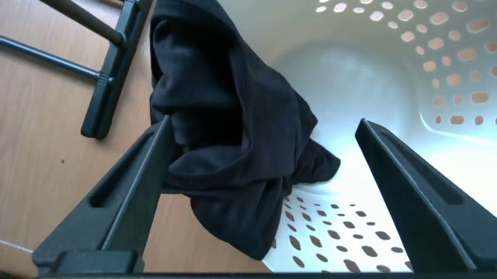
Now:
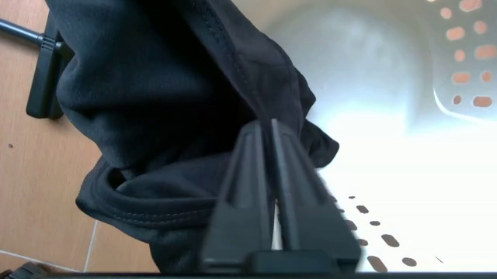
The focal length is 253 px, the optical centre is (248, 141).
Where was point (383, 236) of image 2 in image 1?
[376, 232]
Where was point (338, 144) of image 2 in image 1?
[339, 160]
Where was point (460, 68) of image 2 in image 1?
[437, 93]
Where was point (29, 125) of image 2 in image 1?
[80, 143]
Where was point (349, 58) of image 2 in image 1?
[346, 87]
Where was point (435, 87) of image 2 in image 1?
[420, 110]
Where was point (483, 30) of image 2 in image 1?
[448, 63]
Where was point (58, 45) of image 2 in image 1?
[110, 79]
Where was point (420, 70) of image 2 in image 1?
[407, 96]
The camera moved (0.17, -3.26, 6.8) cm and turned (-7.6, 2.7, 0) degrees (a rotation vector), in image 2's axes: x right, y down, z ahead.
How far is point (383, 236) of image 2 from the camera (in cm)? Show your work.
Same point in image 1: (376, 232)
Lens distortion: small
Without the rotation = (376, 232) rotated by (7.6, -2.7, 0) degrees = (357, 194)
Disparity in y = 194 - 236 = -42 px
Pixels from centre = 194 - 141 = 53 px
Depth = (focal length × move down - pixels from centre × move ahead) / disparity = (253 × (-3.26) - 53 × 6.8) / (-42) = (-824.78 - 360.4) / (-42) = -1185.18 / (-42) = 28.2 cm
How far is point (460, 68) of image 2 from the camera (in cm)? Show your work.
Same point in image 1: (437, 93)
Lens distortion: small
Without the rotation = (437, 93) rotated by (7.6, -2.7, 0) degrees = (425, 59)
Disparity in x = 425 - 460 = -35 px
Pixels from centre = 425 - 248 = 177 px
Depth = (focal length × move right - pixels from centre × move ahead) / disparity = (253 × 0.17 - 177 × 6.8) / (-35) = (43.01 - 1203.6) / (-35) = -1160.59 / (-35) = 33.2 cm
